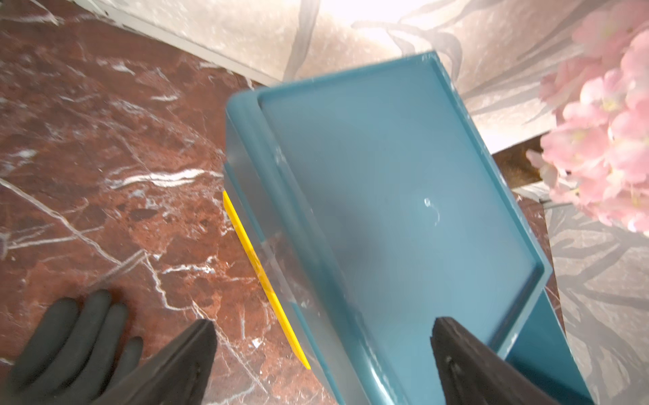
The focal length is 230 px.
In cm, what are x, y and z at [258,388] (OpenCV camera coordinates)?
(-7.9, 21.6, 28.0)

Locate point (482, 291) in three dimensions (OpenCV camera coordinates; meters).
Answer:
(0.111, 0.059, 0.158)

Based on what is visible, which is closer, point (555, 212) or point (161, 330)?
point (161, 330)

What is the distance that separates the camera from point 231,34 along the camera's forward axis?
356 millimetres

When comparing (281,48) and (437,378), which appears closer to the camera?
(437,378)

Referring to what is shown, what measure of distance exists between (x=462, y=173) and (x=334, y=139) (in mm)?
113

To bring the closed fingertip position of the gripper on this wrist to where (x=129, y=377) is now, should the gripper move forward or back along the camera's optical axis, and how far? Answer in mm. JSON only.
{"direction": "back", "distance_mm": 31}

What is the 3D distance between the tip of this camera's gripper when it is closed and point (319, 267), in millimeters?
26

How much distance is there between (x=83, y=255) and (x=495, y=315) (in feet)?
1.284

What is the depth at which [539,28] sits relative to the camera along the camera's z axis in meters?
0.300

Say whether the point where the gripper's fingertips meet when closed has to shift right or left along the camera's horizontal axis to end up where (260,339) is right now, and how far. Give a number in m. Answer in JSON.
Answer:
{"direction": "left", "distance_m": 0.081}

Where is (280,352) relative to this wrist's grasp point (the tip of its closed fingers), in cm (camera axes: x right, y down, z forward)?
(-5.6, 13.6, 20.4)

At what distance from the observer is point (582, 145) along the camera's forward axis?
0.579 feet

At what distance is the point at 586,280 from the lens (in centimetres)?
59.4

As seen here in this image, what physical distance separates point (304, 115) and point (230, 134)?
0.043m

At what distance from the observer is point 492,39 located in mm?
319

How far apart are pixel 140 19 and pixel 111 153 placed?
7.98 inches

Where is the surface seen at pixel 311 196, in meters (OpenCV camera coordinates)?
(-0.006, -0.003, 0.122)

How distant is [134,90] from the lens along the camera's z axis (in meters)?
0.305

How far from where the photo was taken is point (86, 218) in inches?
10.02

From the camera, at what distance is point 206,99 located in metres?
0.341

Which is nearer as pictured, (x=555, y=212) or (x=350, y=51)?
(x=350, y=51)

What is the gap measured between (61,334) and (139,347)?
0.067 m

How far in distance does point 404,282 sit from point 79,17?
0.489m

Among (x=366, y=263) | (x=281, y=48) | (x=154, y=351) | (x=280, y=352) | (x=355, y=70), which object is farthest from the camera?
(x=281, y=48)

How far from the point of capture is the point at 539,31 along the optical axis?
0.303 m

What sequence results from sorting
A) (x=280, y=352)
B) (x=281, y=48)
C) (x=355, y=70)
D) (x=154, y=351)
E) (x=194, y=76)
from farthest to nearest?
(x=281, y=48), (x=194, y=76), (x=280, y=352), (x=154, y=351), (x=355, y=70)
